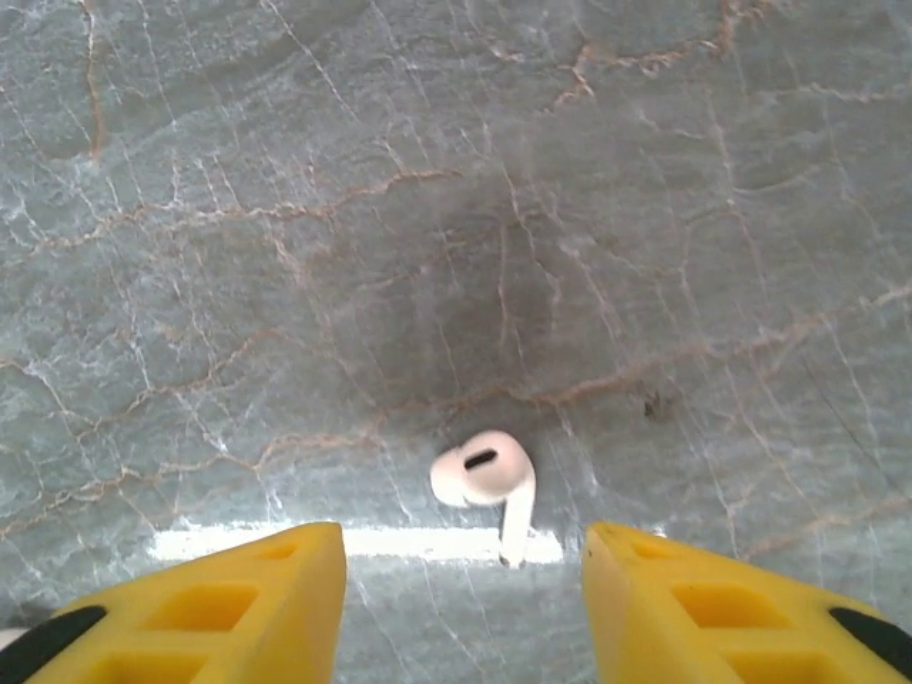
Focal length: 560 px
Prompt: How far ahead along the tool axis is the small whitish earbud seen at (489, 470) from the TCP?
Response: 0.027 m

